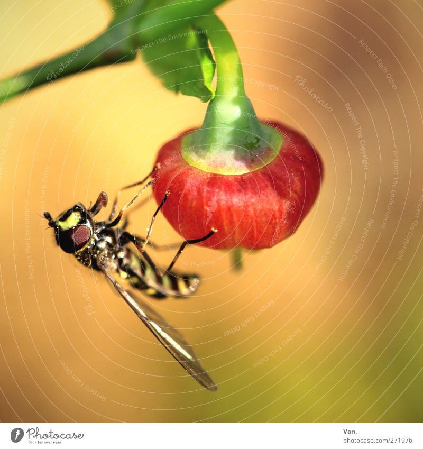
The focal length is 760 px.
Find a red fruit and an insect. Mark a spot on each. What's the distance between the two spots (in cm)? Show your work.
Red fruit: pixel (240, 195), depth ≈ 2.9 cm
Insect: pixel (131, 267), depth ≈ 3.4 cm
Difference across the image ≈ 0.6 cm
Depth difference = 3.4 - 2.9 = 0.5 cm
Distance = sqrt(difference across the image^2 + depth difference^2) = sqrt(0.6^2 + 0.5^2) = 0.8 cm
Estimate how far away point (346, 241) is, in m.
0.038
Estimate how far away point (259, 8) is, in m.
0.035
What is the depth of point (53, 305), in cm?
3.7
